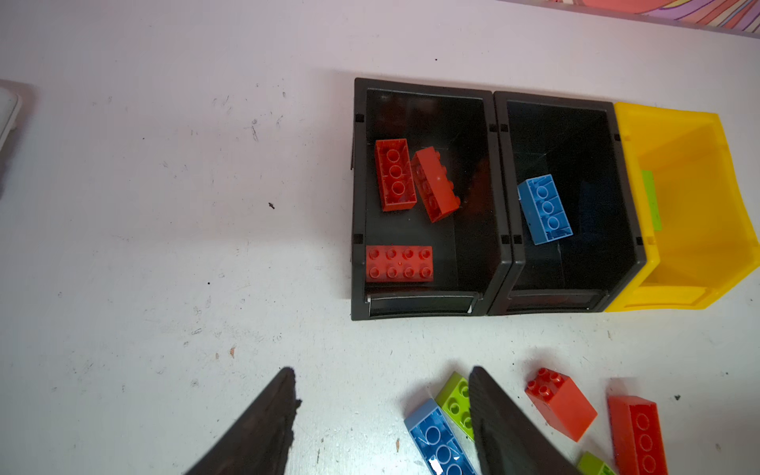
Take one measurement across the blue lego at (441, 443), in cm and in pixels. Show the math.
True size ≈ 3.1 cm
Opposite edges: (421, 454), (454, 436)
Size in the image = √((454 - 421)² + (454 - 436)²) = 38 px
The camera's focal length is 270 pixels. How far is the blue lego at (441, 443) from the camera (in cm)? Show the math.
Depth = focal length × true size / size in the image = 270 × 3.1 / 38 = 22.0 cm
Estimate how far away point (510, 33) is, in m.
0.35
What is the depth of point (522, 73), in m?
0.34
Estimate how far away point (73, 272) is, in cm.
22.8
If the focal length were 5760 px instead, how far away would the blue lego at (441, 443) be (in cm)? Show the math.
Depth = focal length × true size / size in the image = 5760 × 3.1 / 38 = 469.9 cm
